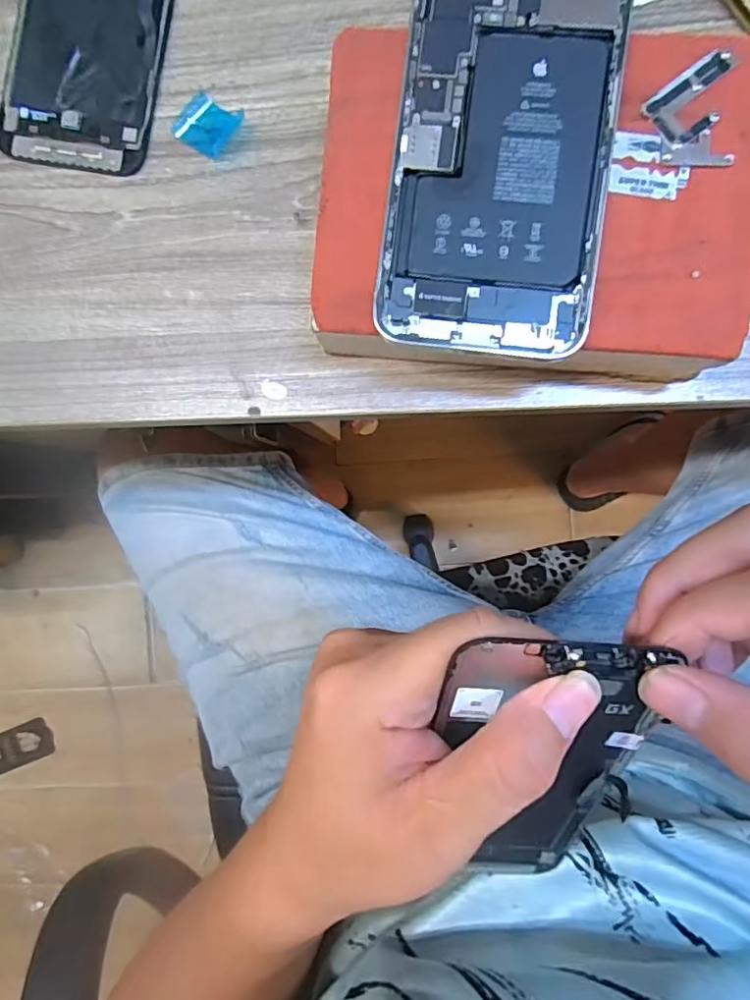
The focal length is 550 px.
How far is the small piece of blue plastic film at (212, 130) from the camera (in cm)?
25.5
